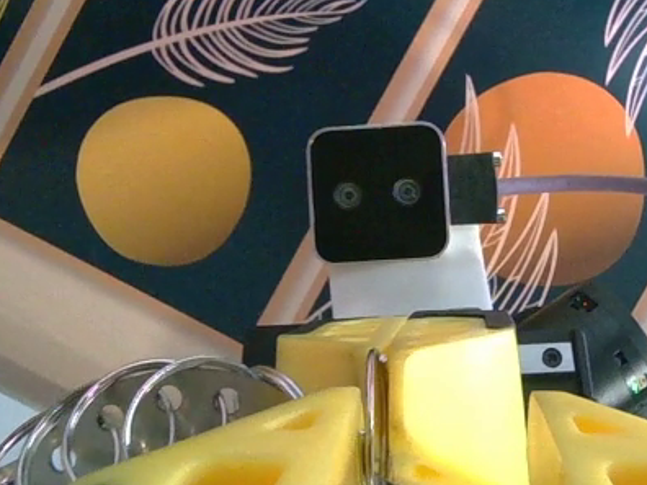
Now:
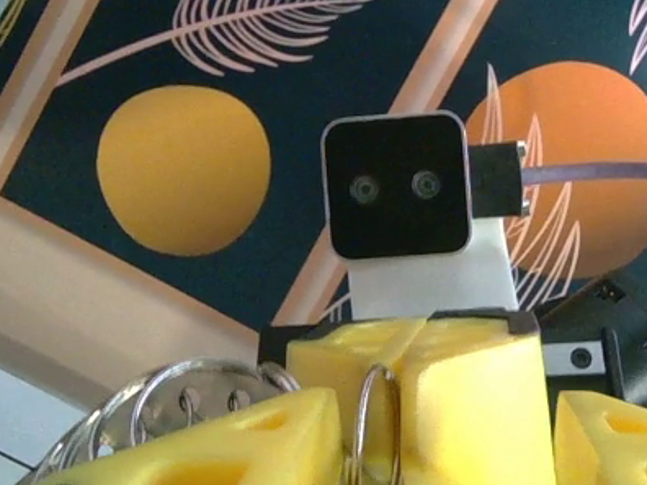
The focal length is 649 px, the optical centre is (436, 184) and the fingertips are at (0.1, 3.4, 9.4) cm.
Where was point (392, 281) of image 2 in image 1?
[373, 284]
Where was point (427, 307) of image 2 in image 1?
[406, 308]
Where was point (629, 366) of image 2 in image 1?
[600, 373]
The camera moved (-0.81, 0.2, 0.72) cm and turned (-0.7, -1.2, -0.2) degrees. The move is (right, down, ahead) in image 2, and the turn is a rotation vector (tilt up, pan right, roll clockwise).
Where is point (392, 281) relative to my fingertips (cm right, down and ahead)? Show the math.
In image 1: (373, 284)
Lens distortion: small
Without the rotation = (373, 284) rotated by (0.7, 1.2, 0.2) degrees = (386, 276)
Disparity in x = 386 − 392 = -6 px, too small to triangulate
Estimated depth ≈ 19.5 cm
Right of the camera = (x − centre x) × depth / focal length = (392 − 436) × 19.5 / 649 = -1.3 cm
Down from the camera = (y − centre y) × depth / focal length = (281 − 184) × 19.5 / 649 = 2.9 cm
Offset = (right, down, depth) − fingertips = (-1.3, 2.9, 19.5) − (0.1, 3.4, 9.4) = (-1.4, -0.5, 10.1) cm
If I closed now, would that point be between the fingertips? no
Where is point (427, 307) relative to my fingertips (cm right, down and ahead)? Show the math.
In image 1: (406, 308)
Lens distortion: small
Without the rotation = (406, 308) rotated by (0.7, 1.2, 0.2) degrees = (419, 300)
Disparity in x = 419 − 427 = -8 px, too small to triangulate
Estimated depth ≈ 19.7 cm
Right of the camera = (x − centre x) × depth / focal length = (427 − 436) × 19.7 / 649 = -0.3 cm
Down from the camera = (y − centre y) × depth / focal length = (307 − 184) × 19.7 / 649 = 3.7 cm
Offset = (right, down, depth) − fingertips = (-0.3, 3.7, 19.7) − (0.1, 3.4, 9.4) = (-0.4, 0.3, 10.3) cm
If I closed now, would that point be between the fingertips? no
